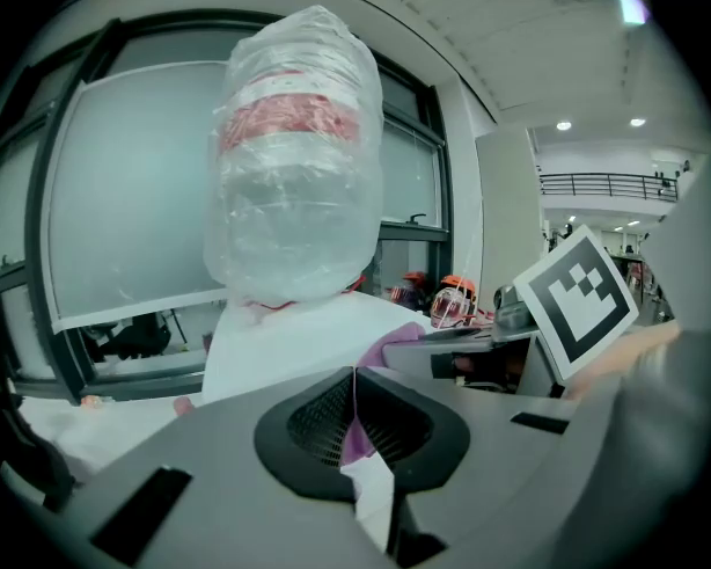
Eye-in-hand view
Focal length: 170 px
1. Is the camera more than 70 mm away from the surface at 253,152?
Yes
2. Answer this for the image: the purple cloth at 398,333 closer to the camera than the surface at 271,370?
No
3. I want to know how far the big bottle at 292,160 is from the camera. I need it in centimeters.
Approx. 14.2 cm
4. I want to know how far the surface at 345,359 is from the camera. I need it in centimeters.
Approx. 16.5 cm
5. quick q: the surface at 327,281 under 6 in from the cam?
No
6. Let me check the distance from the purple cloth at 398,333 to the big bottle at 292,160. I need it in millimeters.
Approx. 201 mm
